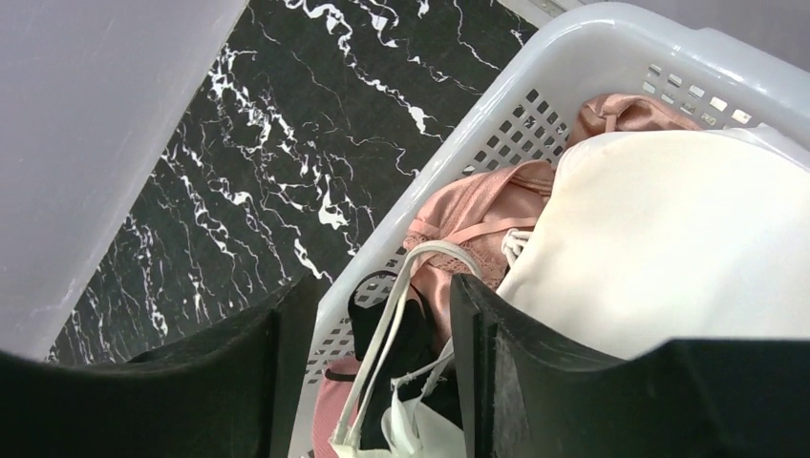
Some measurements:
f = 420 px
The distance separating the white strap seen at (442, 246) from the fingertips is 3 inches.
